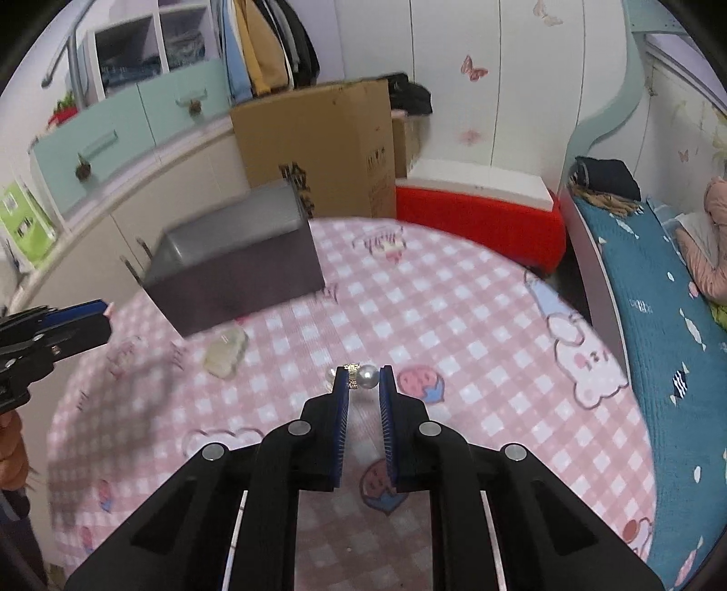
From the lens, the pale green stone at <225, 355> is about 0.20 m away.
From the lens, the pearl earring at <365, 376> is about 0.13 m away.
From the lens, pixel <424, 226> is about 1.20 m away.
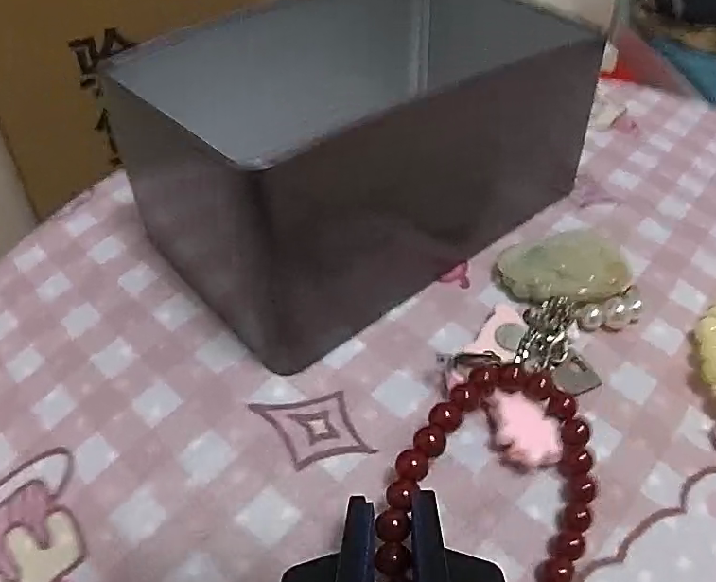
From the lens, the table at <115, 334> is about 0.18 m away.
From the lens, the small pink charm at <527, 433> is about 0.14 m away.
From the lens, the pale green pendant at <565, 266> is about 0.18 m away.
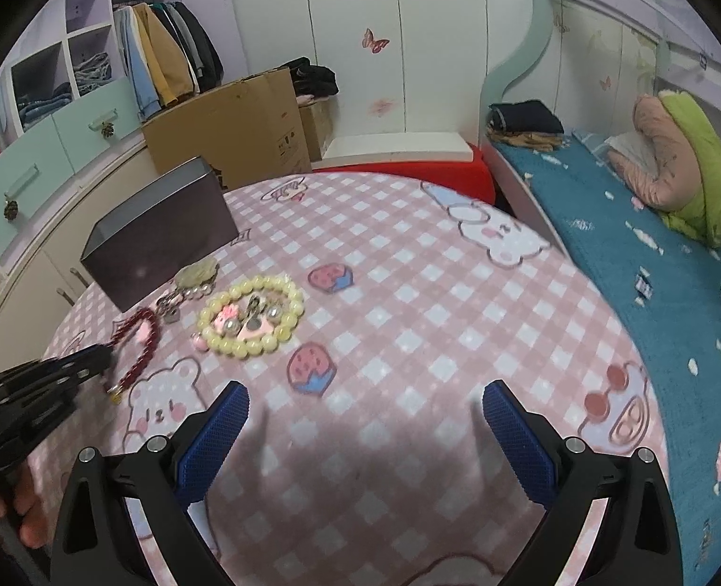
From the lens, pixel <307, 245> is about 0.22 m away.
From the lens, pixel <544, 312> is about 0.15 m away.
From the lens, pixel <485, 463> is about 0.11 m away.
